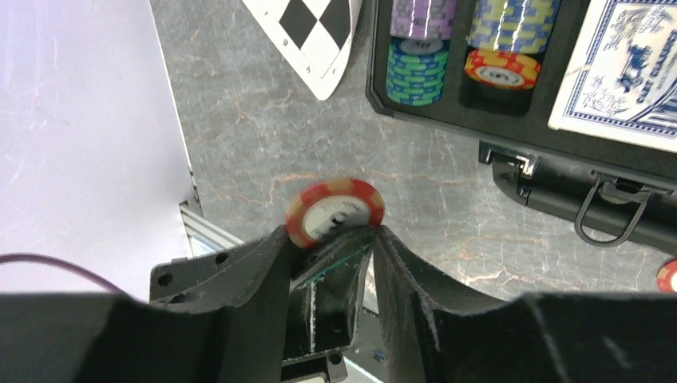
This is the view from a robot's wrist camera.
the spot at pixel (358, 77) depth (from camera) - 31.3 cm.
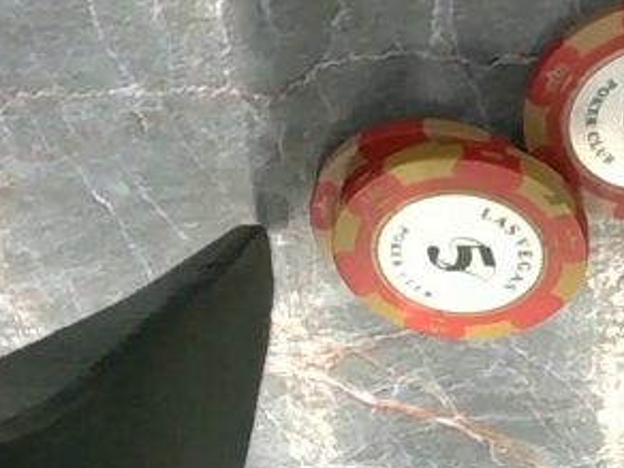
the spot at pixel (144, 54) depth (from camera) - 14.1 cm.
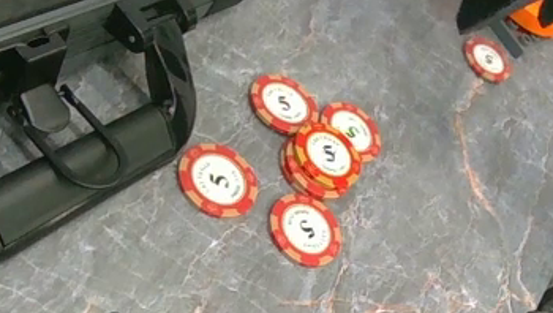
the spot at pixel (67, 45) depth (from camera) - 28.6 cm.
